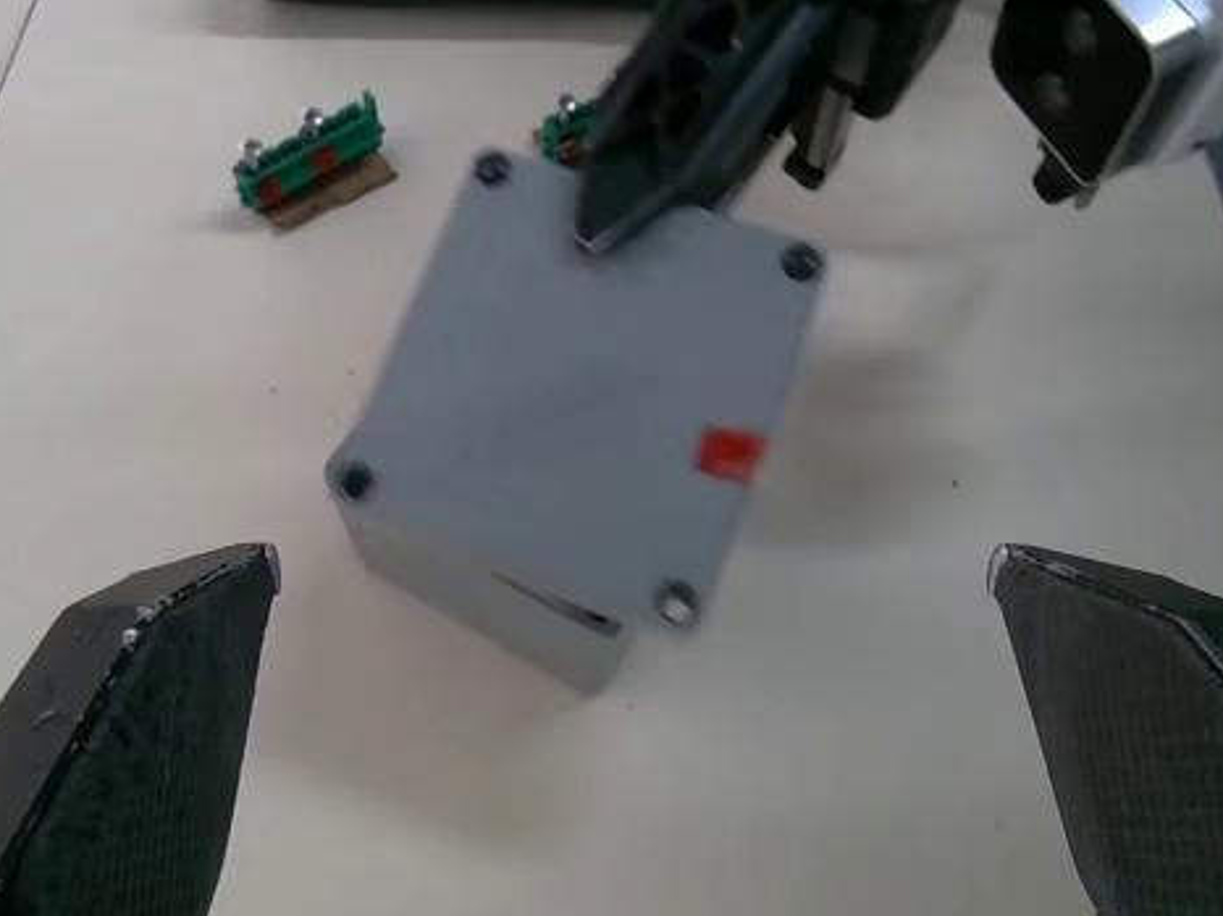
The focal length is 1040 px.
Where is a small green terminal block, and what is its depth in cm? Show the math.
Location: (316, 158)
Endpoints: (237, 190), (379, 116)
Size in the image = √((379 - 237)² + (190 - 116)²) = 160 px
Real size ≈ 4.9 cm
Distance from the camera = focal length × real size / size in the image = 1040 × 4.9 / 160 = 31.9 cm
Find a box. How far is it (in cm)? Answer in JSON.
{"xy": [484, 615], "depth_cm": 23.4}
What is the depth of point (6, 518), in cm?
26.7
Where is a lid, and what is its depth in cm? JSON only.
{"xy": [560, 374], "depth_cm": 18.8}
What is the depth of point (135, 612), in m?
0.075
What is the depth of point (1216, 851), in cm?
6.8
